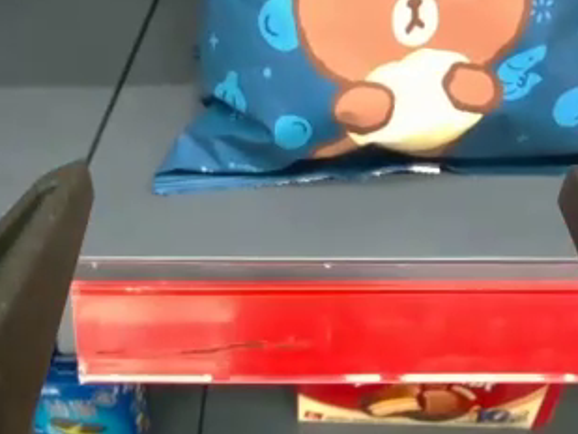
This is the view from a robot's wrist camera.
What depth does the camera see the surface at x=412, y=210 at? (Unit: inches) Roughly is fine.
10 inches

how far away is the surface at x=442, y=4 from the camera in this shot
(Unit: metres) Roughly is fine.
0.22 metres

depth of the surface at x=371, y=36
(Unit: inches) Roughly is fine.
9 inches

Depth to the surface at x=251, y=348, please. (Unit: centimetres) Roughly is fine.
24 centimetres

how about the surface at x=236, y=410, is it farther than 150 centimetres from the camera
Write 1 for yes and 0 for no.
0

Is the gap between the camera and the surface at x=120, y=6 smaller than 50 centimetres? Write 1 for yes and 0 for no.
1

